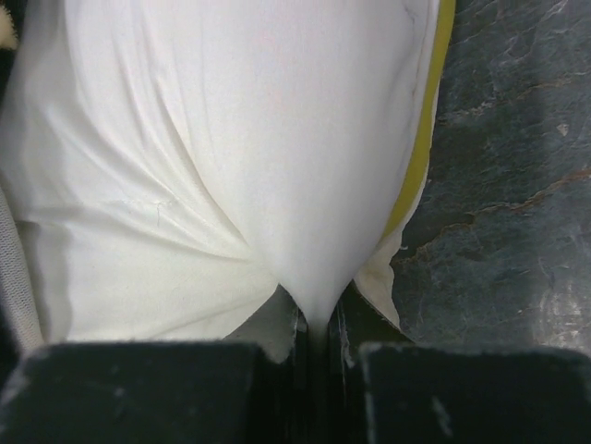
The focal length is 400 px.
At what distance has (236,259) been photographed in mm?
168

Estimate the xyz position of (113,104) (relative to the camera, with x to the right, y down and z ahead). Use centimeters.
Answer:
(-8.5, -5.5, 19.4)

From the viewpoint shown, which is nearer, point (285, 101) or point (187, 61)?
point (285, 101)

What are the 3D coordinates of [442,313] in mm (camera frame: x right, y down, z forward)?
(67, 41, 176)

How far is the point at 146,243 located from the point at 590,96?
20.2 cm

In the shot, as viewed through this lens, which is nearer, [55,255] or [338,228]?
[338,228]

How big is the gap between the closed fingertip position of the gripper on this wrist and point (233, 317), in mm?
46

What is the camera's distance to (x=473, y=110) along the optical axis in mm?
175

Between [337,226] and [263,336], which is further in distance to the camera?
[337,226]

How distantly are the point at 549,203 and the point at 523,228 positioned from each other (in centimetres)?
1.4

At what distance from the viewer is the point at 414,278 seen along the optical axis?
7.24 inches

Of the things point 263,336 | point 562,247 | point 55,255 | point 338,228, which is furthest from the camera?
point 55,255

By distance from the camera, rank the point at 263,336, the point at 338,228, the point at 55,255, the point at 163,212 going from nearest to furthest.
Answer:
the point at 263,336
the point at 338,228
the point at 163,212
the point at 55,255

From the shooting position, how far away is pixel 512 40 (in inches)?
6.64

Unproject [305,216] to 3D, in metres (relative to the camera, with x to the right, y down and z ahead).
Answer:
(0.003, -0.002, 0.132)

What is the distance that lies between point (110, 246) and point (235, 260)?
0.072 meters

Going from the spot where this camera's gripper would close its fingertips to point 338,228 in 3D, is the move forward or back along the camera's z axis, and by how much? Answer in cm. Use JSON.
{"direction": "back", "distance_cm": 2.1}

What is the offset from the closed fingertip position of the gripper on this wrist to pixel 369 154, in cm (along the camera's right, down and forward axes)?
(1.6, -4.1, -1.1)

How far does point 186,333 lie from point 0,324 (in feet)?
0.354

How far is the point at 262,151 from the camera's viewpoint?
0.481ft

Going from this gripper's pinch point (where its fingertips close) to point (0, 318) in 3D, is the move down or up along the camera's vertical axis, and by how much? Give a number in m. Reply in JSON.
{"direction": "down", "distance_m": 0.032}

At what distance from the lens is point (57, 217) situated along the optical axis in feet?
0.696

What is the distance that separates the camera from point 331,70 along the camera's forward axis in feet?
0.468

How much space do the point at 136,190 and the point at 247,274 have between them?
6.8cm

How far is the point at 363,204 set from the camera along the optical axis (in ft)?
0.439

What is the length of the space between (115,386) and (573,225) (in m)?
0.175

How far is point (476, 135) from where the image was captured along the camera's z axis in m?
0.174
